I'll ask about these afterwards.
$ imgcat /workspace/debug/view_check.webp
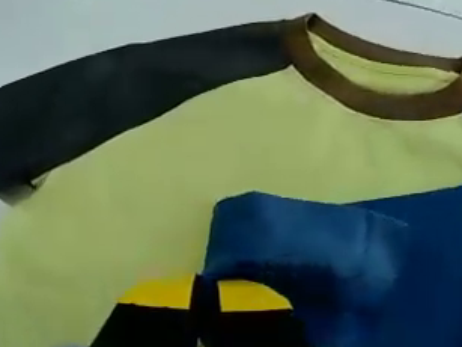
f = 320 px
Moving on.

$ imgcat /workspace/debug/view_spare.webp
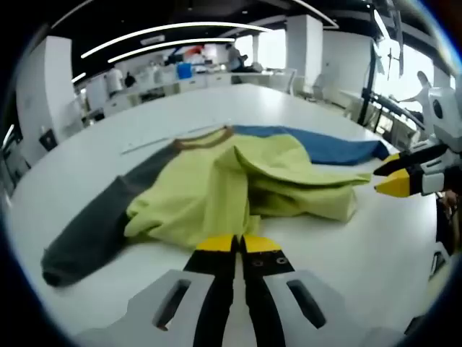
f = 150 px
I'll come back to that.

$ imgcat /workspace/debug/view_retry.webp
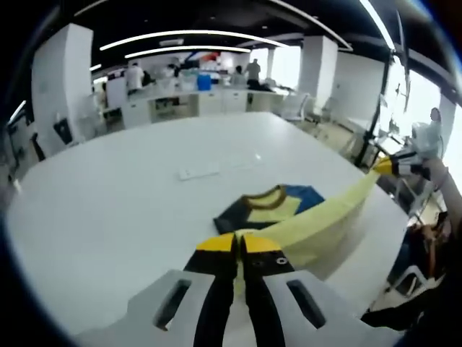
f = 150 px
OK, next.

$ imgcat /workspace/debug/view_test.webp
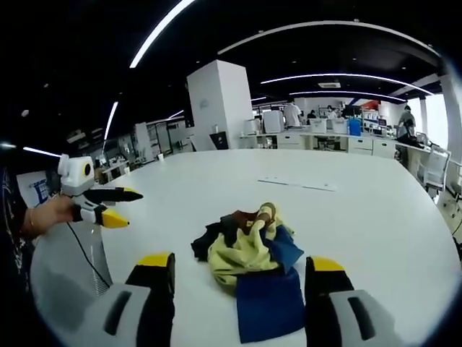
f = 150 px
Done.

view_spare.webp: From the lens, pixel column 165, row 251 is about 0.13 metres away.
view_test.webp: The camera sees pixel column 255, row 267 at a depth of 0.18 metres.
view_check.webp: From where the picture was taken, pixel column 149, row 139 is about 0.19 metres away.
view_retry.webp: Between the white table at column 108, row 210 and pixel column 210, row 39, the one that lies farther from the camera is pixel column 210, row 39.
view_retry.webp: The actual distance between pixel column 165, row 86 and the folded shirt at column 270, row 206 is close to 2.16 metres.
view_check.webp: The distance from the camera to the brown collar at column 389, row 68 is 0.18 metres.
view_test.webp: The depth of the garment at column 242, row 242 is 0.21 metres.
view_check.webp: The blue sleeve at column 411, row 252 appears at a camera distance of 0.13 metres.
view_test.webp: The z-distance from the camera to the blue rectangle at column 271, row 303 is 0.16 metres.
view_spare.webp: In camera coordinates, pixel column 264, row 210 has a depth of 0.17 metres.
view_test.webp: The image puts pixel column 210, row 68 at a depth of 2.44 metres.
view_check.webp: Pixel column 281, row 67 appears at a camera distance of 0.19 metres.
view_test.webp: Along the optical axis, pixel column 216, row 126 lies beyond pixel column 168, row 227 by 2.45 metres.
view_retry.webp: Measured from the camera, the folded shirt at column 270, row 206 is 0.38 metres away.
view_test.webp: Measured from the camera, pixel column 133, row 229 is 0.38 metres away.
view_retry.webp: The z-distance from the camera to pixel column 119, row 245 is 0.24 metres.
